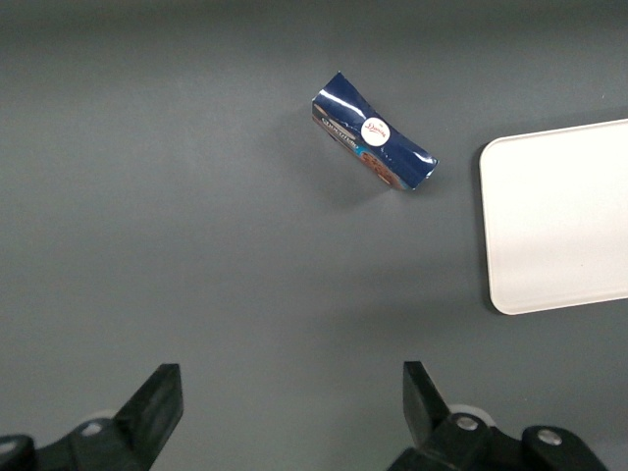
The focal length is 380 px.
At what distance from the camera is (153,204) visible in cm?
54.8

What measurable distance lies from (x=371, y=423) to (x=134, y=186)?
0.511m

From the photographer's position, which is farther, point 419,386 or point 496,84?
point 496,84

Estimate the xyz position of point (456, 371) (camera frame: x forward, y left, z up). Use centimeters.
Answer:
(59.3, -21.9, -20.4)

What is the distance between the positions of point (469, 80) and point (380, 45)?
0.134 m

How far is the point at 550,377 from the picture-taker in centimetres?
59.8

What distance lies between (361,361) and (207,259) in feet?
0.923

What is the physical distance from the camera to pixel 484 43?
52.1 cm

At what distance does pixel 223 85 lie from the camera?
20.84 inches

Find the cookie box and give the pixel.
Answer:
(372, 131)

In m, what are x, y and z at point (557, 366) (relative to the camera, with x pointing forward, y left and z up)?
(0.596, -0.380, -0.199)

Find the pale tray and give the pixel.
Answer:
(559, 215)

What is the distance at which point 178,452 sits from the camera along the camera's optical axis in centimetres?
60.7

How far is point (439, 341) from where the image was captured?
0.586 meters

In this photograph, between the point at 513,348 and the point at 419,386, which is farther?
the point at 513,348

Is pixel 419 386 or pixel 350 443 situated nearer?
pixel 419 386

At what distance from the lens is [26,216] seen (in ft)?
1.788

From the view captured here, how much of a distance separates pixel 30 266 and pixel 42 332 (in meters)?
0.102

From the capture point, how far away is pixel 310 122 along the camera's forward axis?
536 millimetres
